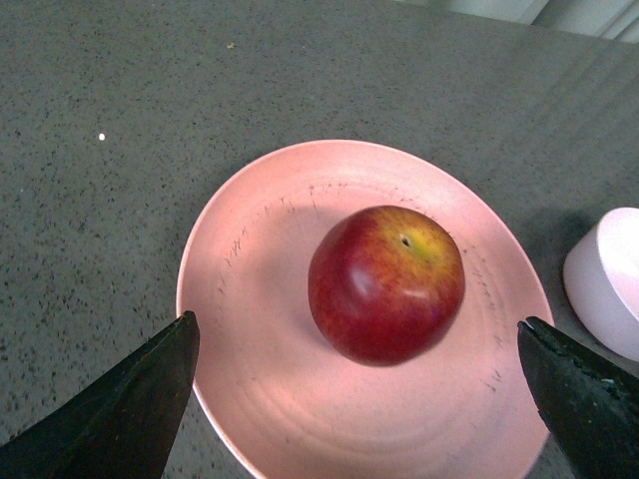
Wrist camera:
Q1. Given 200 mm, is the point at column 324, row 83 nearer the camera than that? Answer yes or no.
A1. no

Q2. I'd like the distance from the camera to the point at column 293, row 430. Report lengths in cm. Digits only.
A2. 19.3

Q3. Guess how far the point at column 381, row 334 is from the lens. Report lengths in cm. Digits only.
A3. 17.8

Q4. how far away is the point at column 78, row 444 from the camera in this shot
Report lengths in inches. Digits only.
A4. 2.4

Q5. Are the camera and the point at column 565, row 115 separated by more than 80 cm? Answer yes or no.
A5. no

